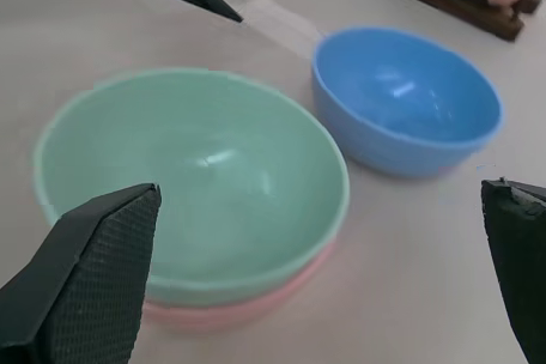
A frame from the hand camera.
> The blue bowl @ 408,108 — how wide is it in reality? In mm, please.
I'd put it at 119 millimeters.
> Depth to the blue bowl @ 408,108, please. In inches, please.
Looks like 14.4 inches.
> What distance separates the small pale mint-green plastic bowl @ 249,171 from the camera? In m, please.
The camera is 0.288 meters from the small pale mint-green plastic bowl @ 249,171.
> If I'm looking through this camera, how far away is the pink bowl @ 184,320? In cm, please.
I'd say 22.0 centimeters.
